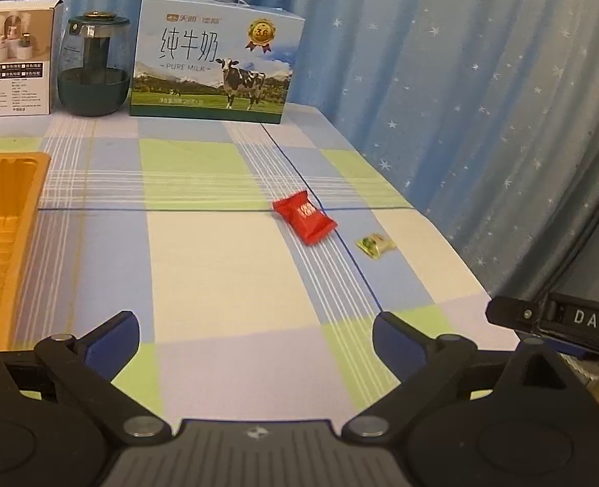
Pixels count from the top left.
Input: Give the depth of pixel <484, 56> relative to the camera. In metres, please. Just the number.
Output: 0.841
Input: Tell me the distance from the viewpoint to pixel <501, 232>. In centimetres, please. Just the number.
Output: 110.4
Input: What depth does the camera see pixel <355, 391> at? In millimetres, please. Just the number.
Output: 299
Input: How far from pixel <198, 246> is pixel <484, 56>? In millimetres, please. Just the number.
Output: 894
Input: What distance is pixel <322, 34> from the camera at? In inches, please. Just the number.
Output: 30.6
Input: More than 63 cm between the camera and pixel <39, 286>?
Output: no
